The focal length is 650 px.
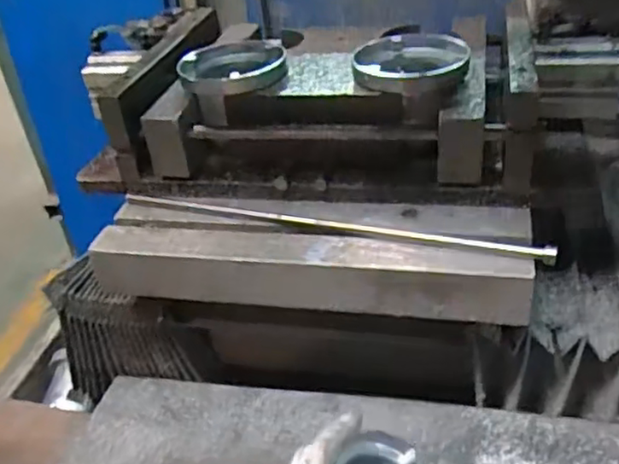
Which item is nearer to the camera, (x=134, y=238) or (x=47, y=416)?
(x=134, y=238)

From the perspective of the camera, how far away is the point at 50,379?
0.69 meters

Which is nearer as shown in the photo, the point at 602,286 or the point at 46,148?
the point at 602,286

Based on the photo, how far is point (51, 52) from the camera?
1.49 metres

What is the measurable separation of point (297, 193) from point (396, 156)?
0.09 metres

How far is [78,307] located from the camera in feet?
1.91

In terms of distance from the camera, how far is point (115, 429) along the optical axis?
0.56 m

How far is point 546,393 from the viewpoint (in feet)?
1.79

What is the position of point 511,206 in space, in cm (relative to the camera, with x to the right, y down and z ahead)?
(15.3, -1.9, 49.3)

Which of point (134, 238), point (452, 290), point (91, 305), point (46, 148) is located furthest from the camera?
point (46, 148)

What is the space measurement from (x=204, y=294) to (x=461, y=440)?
0.779 feet

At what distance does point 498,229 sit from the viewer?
0.48 m

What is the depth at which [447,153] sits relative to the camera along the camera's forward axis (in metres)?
0.48

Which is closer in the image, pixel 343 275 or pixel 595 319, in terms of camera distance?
pixel 343 275

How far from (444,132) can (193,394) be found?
32.4cm

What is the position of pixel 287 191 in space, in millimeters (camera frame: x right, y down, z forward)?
(-18, -33, 530)

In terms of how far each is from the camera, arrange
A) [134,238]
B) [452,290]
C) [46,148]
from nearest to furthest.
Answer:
[452,290], [134,238], [46,148]

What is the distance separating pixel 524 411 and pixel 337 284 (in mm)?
208

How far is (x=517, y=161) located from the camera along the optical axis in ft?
1.57

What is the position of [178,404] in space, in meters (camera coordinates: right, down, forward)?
(-0.118, 0.156, 0.585)

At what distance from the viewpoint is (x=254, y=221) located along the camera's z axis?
20.25 inches

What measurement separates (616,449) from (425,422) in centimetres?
14.6

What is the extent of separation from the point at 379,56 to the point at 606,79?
18.3 centimetres
